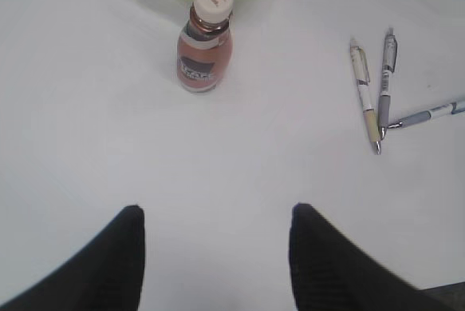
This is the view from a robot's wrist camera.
how far the bottle from gripper fingers
[1] 1189 mm [2] 265 mm [3] 2516 mm [4] 562 mm

[2]

how far the pen near <359, 62> from gripper fingers
[1] 436 mm [2] 259 mm

[1]

